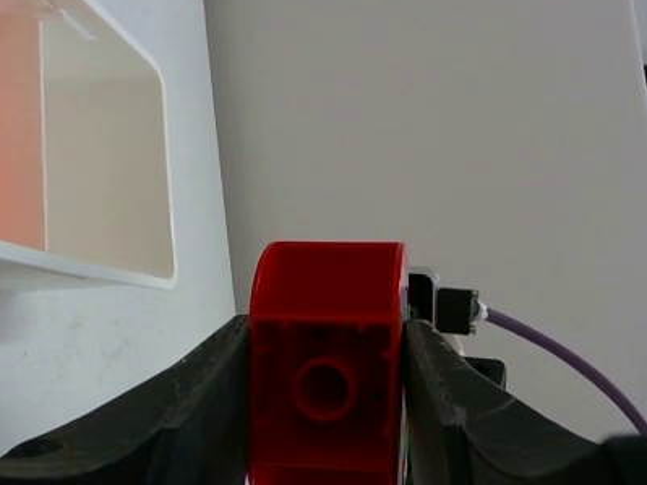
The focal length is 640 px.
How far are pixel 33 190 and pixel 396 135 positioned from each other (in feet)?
1.847

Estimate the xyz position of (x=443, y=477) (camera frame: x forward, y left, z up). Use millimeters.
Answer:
(81, -16, -31)

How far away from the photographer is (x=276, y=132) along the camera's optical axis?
83.9cm

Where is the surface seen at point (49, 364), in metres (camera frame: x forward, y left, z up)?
(0.403, 0.170, -0.076)

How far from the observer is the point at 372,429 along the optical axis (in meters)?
0.127

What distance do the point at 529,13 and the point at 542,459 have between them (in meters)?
0.826

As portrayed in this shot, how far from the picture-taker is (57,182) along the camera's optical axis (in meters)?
0.398

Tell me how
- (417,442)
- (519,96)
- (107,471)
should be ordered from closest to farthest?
(107,471)
(417,442)
(519,96)

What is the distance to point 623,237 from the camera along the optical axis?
2.450ft

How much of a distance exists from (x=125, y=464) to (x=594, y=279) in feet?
2.514

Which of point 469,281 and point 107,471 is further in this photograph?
point 469,281

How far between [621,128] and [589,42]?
0.381ft

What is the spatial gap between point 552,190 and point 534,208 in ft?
0.102

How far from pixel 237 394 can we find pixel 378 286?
0.038 m

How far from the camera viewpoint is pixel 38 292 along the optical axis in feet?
1.321

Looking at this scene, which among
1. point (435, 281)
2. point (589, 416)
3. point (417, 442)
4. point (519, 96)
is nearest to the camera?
point (417, 442)

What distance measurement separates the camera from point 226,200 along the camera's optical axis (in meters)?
0.838

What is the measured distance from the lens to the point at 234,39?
862 millimetres

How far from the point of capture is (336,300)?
0.131 metres

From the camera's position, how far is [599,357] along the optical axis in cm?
73.8

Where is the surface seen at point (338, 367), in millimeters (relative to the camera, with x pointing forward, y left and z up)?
(126, -3, -25)

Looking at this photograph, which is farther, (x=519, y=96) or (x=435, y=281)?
(x=519, y=96)
